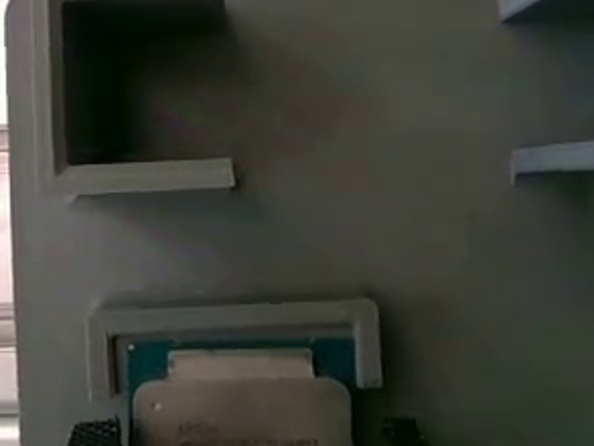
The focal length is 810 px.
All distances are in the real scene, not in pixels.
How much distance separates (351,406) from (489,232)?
0.155 feet

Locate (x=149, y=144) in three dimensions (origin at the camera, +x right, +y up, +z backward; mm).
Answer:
(-32, 17, -170)

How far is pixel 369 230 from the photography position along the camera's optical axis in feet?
0.578

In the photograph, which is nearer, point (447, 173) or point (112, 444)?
point (112, 444)

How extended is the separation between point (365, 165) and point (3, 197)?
0.263 ft

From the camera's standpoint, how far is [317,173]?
174 mm

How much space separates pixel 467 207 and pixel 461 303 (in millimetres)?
20

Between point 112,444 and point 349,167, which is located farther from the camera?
point 349,167

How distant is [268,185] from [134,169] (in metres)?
0.046

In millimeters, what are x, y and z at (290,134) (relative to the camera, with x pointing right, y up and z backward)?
(-1, 19, -173)

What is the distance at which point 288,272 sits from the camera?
6.88 inches

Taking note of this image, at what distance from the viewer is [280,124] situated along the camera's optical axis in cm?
17.3

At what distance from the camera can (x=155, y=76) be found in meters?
0.169

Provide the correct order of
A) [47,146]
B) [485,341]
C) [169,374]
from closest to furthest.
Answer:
[47,146] → [169,374] → [485,341]

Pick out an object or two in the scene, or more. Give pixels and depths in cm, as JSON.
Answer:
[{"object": "grey fixture", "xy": [449, 252], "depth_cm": 17.8}]

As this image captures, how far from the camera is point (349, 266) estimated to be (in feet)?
0.578

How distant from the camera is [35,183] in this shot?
0.168 meters

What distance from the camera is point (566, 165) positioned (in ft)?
0.491
